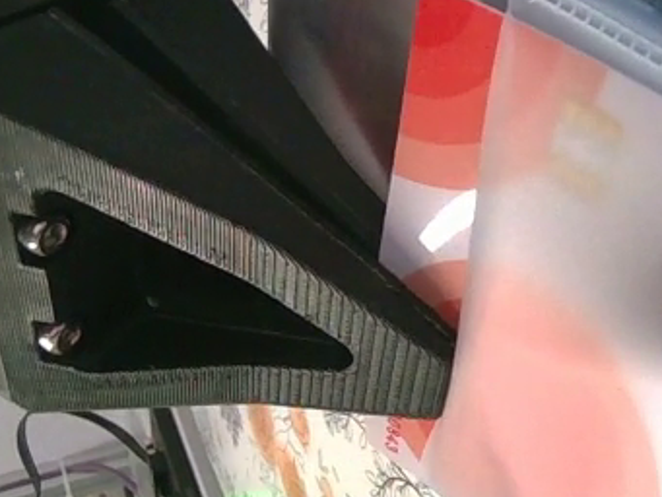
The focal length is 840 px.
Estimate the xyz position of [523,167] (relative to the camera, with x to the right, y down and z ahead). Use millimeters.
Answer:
(23, -10, 99)

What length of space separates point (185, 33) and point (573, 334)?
7.6 centimetres

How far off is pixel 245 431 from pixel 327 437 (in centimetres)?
11.7

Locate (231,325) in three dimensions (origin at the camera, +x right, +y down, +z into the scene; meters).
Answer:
(-0.016, 0.013, 0.144)

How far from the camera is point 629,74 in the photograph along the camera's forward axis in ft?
0.278

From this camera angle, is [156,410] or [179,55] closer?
[179,55]

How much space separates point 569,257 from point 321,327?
42 millimetres

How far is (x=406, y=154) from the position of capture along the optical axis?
114 mm

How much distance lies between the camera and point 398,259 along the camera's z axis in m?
0.122

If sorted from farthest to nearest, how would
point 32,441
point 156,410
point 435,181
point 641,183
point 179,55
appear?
point 32,441
point 156,410
point 179,55
point 435,181
point 641,183

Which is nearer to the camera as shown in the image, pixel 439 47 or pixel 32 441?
pixel 439 47

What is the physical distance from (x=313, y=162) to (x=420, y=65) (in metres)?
0.028

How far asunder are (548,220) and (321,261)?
1.40 inches

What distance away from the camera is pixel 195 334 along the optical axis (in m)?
0.146

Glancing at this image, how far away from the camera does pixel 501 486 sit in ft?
0.395

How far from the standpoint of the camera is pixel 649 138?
8.4 centimetres

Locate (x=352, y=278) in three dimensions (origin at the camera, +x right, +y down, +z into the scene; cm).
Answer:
(0.3, 0.4, 12.1)

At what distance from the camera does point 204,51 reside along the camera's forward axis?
13.4 cm

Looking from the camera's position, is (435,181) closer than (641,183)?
No

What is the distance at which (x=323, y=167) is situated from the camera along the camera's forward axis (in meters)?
0.129

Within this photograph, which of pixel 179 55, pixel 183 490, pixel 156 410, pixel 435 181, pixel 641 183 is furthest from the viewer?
pixel 156 410

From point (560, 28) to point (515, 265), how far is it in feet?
0.100

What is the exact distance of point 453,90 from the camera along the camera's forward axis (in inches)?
4.10
